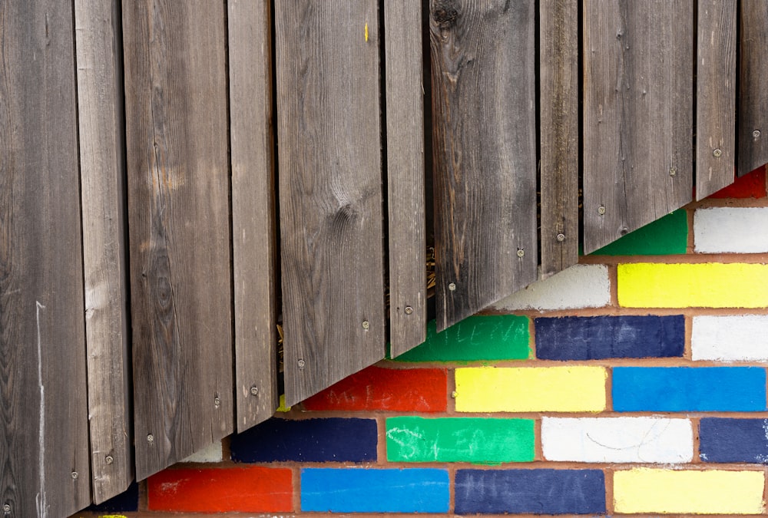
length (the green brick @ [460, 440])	0.21 meters
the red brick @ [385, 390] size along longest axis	0.21 meters
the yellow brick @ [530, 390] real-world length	0.21 meters
